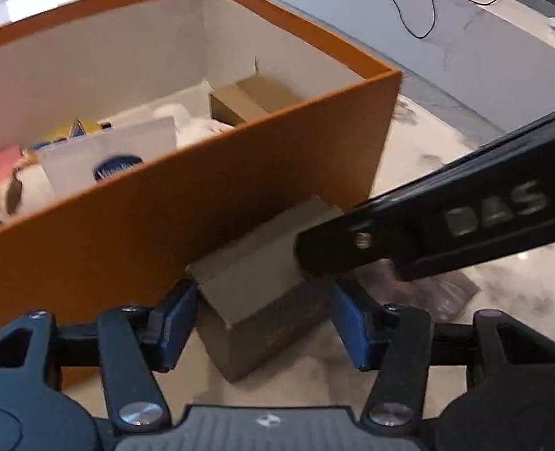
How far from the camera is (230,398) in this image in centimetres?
21.2

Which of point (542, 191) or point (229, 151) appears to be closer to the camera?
point (542, 191)

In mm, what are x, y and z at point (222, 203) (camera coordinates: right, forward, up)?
(-24, 186, 10)

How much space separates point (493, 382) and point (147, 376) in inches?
2.50

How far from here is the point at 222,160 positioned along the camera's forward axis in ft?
0.551

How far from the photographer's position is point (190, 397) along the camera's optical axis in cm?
21.1

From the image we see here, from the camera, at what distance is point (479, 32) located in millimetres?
979

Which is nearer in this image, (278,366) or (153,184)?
(153,184)

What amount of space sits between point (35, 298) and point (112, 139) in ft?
0.246

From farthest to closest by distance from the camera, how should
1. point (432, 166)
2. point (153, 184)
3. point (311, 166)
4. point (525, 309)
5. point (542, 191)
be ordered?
point (432, 166) → point (525, 309) → point (311, 166) → point (153, 184) → point (542, 191)

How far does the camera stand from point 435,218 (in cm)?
8.5

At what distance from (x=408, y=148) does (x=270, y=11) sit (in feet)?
0.549

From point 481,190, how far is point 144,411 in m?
0.073

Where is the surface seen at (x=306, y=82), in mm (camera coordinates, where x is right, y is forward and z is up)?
(20, 276, 96)

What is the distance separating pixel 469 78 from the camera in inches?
42.71

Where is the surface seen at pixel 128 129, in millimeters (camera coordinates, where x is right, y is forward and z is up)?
(-63, 171, 40)

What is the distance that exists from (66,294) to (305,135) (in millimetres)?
127

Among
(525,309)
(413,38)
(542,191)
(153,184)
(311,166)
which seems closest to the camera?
(542,191)

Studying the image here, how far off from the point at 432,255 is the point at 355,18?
1450 millimetres

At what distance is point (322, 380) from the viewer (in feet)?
0.730

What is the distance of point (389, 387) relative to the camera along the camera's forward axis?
0.231ft

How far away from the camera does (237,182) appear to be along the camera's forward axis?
0.601 feet

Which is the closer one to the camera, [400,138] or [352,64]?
[352,64]
